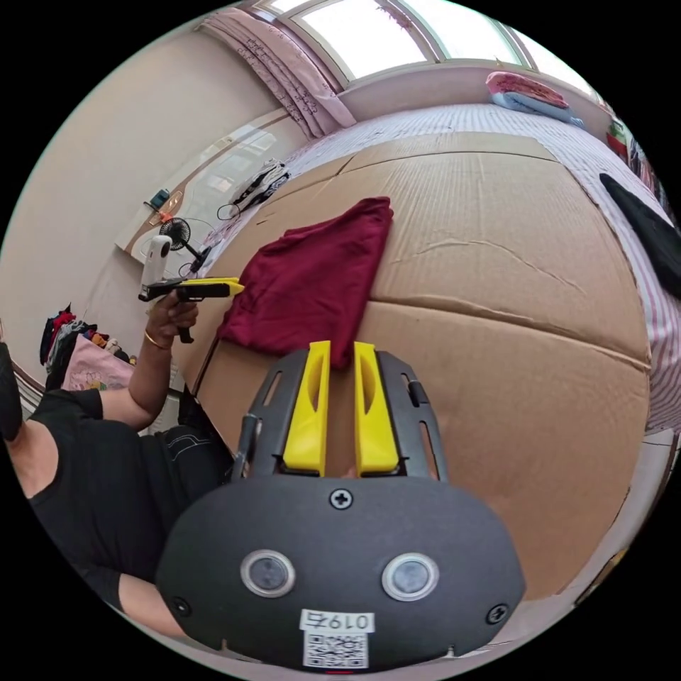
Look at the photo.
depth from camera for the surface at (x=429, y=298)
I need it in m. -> 0.193
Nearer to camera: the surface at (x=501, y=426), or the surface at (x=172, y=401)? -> surface at (x=501, y=426)
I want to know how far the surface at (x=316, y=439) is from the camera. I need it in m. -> 0.066
